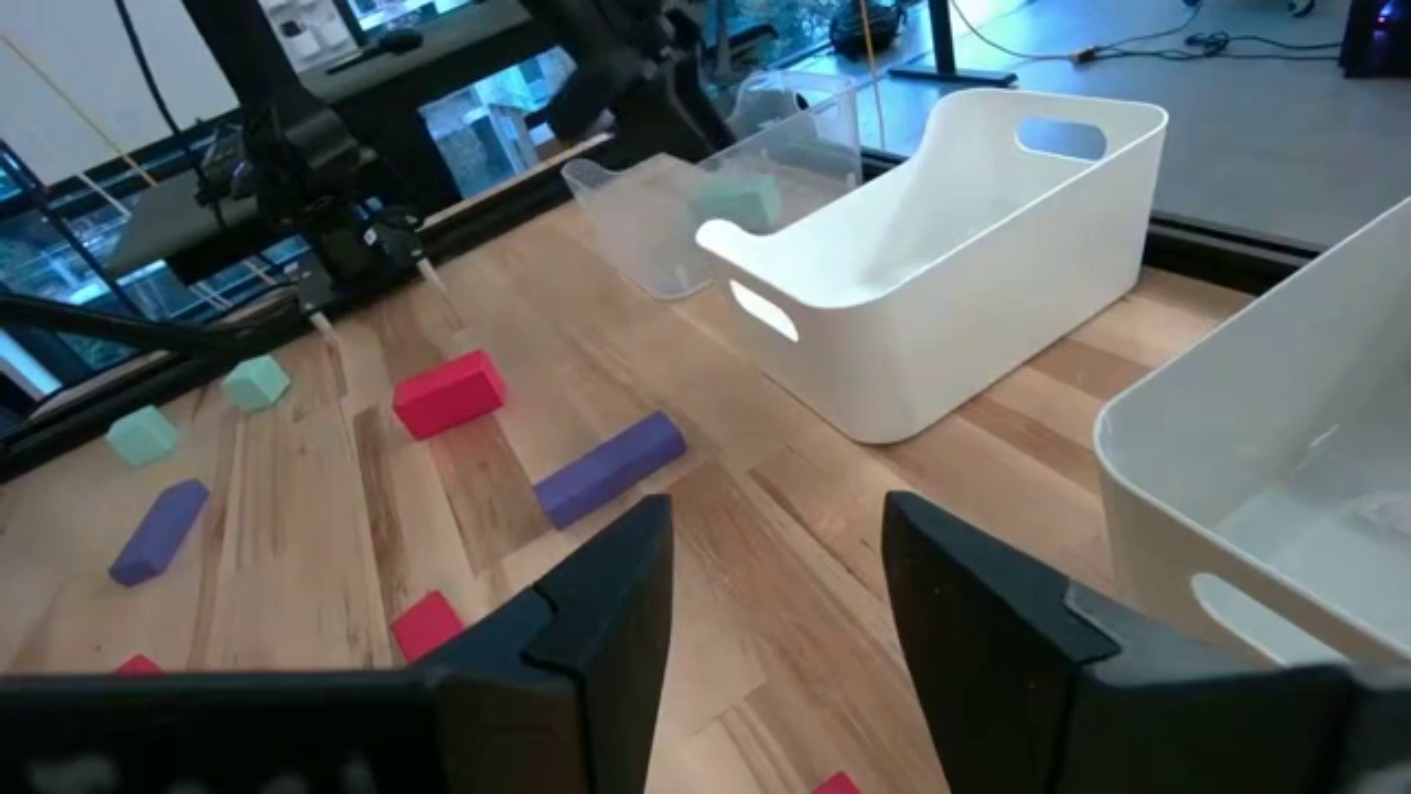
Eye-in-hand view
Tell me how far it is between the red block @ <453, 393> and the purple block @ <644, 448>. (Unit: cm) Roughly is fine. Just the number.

16

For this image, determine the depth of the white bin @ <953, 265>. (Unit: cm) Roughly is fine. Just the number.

28

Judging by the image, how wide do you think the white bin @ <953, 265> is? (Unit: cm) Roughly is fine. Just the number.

21

